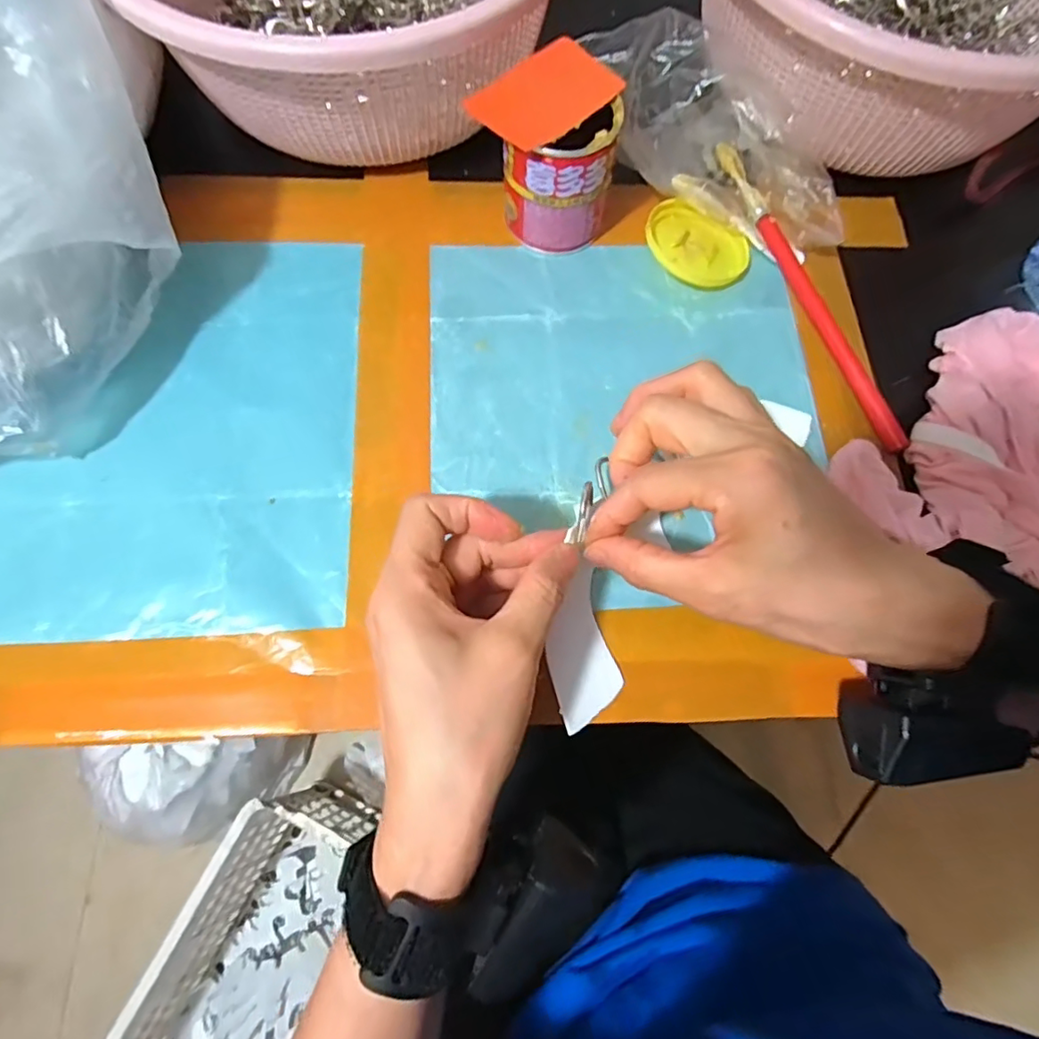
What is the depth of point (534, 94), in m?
0.30
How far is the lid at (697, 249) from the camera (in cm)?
35.5
